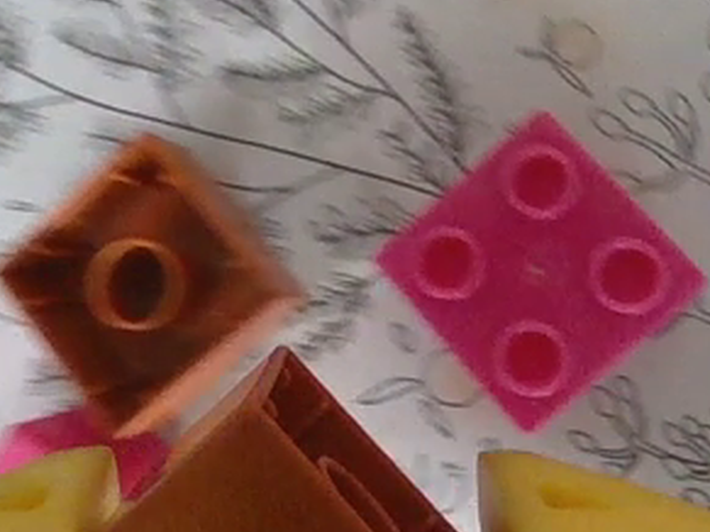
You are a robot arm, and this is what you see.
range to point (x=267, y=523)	8 cm
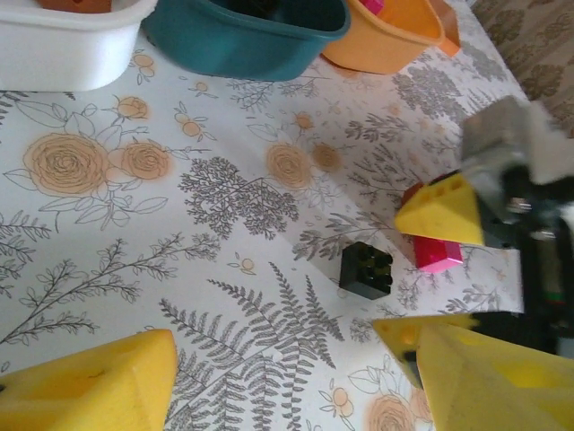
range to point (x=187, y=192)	22 cm
